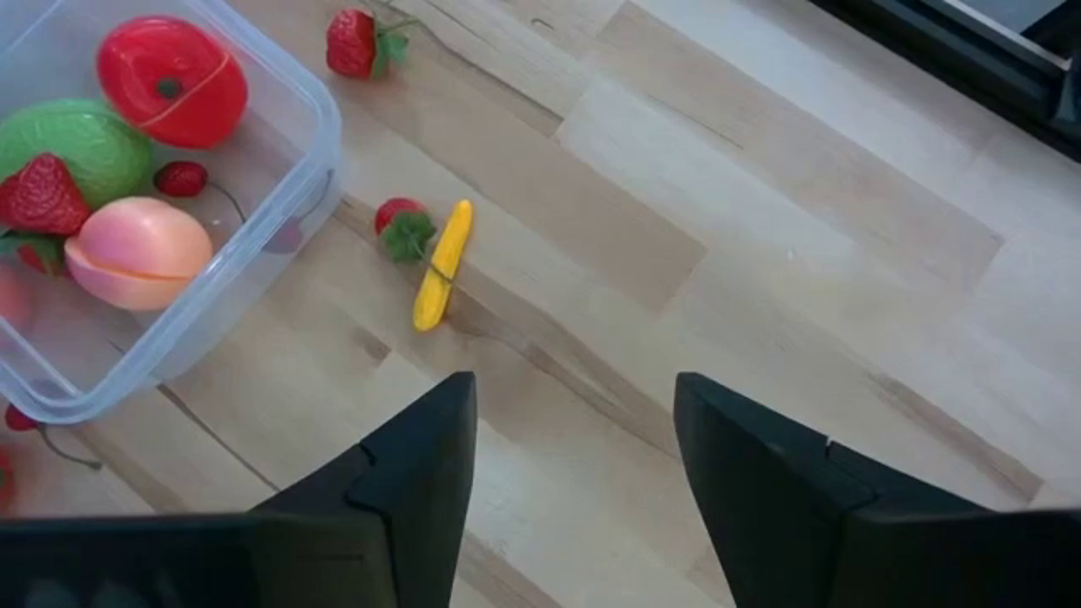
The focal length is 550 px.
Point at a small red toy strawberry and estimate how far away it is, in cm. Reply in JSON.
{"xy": [365, 44], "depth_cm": 26.9}
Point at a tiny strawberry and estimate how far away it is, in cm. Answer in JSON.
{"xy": [43, 203], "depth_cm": 23.5}
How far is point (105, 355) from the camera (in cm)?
28.0
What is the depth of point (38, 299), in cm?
28.7
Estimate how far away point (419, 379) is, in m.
0.269
